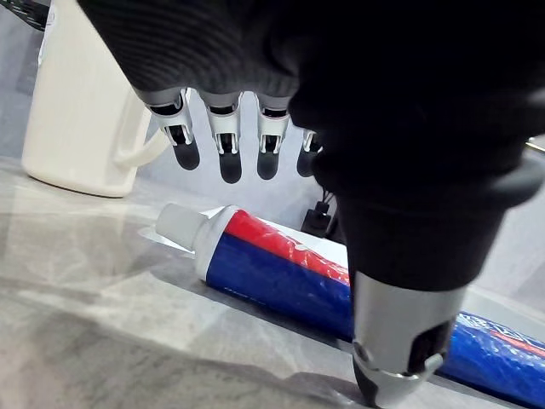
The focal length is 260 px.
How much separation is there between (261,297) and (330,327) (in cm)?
3.1

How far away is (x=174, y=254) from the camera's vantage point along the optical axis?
5.36 inches

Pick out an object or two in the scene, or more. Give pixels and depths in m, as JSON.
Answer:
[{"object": "tube", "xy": [272, 273], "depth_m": 0.110}]

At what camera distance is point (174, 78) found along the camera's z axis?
81mm

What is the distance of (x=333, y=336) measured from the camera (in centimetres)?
10.7

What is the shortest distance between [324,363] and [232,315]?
0.04m

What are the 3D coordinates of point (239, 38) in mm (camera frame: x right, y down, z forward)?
(-10, -41, 61)

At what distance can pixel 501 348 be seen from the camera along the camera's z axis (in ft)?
0.38

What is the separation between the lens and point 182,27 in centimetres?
6.0

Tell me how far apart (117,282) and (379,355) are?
0.08 metres

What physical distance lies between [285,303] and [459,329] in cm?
7.7

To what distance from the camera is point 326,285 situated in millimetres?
109

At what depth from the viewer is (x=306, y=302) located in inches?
4.24

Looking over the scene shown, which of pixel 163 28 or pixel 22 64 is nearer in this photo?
pixel 163 28

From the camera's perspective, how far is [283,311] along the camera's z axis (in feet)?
0.36

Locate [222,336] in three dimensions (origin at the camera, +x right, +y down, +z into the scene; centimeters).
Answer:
(-1.9, 4.0, 8.2)

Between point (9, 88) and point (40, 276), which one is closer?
point (40, 276)
